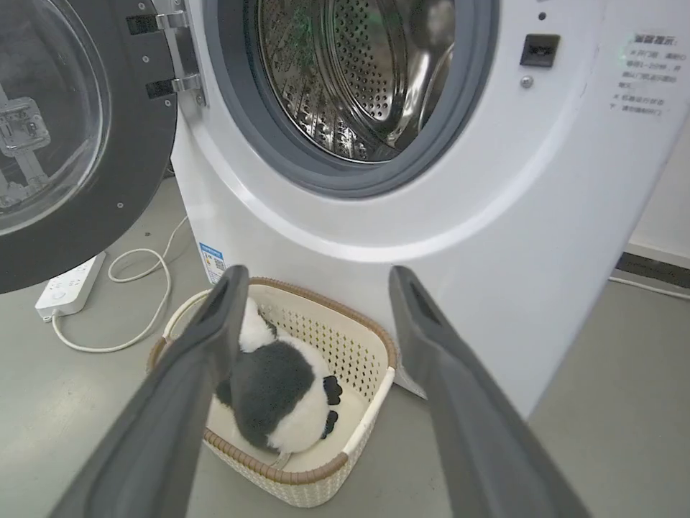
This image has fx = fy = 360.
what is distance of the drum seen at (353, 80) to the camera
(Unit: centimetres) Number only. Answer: 70.3
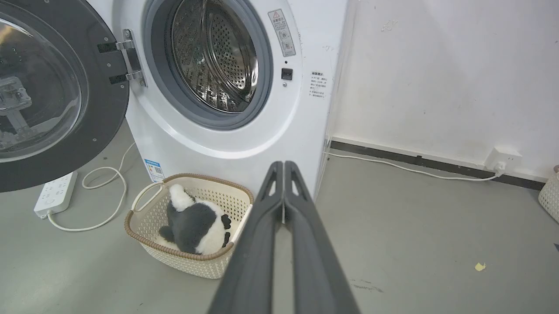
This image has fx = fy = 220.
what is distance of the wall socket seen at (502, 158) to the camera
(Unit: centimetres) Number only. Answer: 80.2
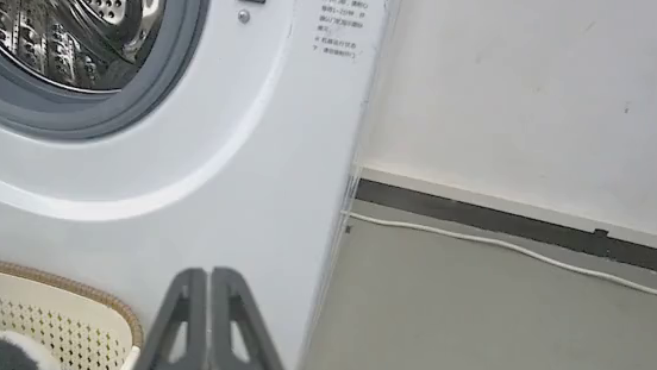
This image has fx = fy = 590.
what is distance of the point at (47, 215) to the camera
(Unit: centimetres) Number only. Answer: 54.6
